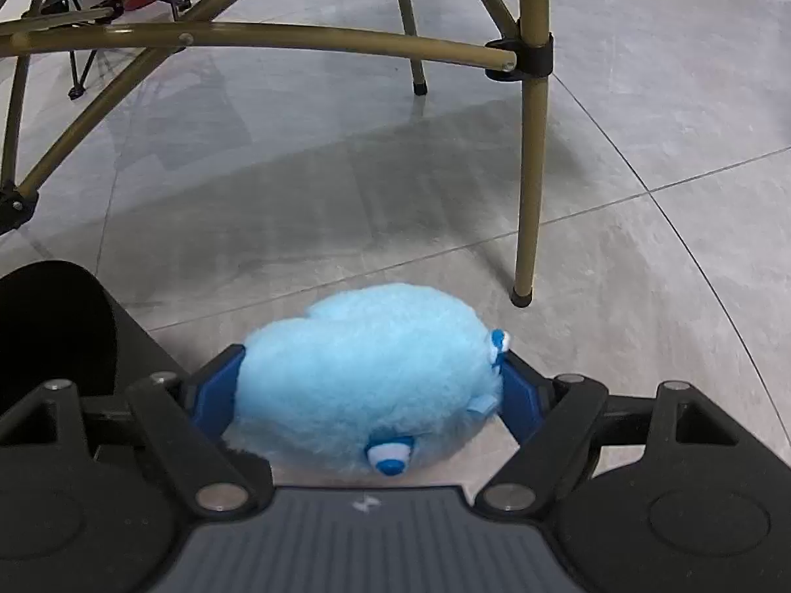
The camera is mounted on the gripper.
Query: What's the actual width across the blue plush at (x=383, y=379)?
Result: 6.3 cm.
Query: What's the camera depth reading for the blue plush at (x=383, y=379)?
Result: 10.5 cm.
